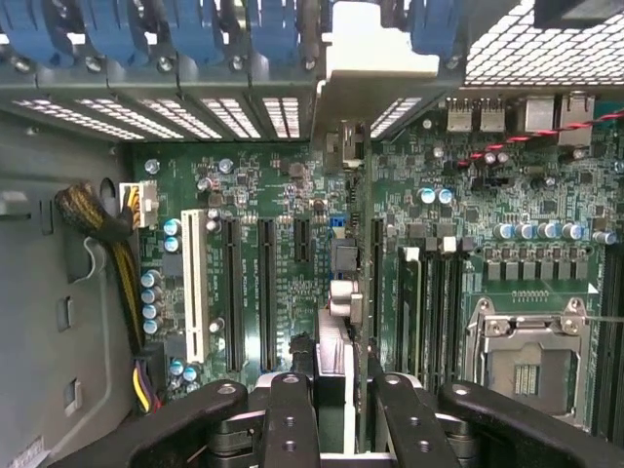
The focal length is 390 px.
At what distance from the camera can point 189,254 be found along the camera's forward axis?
21.0cm

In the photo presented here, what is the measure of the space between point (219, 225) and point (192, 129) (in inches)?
2.40

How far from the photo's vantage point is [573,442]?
0.256 ft

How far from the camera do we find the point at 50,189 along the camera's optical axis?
0.514 feet

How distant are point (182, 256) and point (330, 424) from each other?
135 millimetres

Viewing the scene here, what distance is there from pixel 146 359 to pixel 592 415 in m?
0.27

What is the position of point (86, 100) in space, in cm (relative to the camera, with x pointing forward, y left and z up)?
(12.4, 7.4, 4.5)

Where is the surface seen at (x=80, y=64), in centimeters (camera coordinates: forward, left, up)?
(10.8, 6.5, 4.9)

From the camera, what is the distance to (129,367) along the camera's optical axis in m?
0.22

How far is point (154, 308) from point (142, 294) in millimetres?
10

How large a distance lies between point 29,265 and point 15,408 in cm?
5.2

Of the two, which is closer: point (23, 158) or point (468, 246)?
point (23, 158)

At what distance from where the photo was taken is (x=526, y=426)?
0.08 meters

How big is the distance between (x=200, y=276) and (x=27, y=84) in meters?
0.12

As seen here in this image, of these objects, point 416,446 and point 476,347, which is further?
point 476,347

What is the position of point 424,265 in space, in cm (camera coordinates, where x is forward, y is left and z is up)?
(21.9, -6.5, -1.5)

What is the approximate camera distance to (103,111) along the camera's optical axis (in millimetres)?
140

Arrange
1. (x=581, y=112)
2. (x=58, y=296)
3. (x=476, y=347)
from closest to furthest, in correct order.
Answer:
1. (x=58, y=296)
2. (x=581, y=112)
3. (x=476, y=347)

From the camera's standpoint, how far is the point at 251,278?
0.736ft

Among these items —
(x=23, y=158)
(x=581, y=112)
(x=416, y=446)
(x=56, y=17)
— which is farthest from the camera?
(x=581, y=112)

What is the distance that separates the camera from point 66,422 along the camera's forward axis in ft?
0.55

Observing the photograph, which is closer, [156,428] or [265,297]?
[156,428]

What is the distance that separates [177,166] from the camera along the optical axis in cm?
21.7
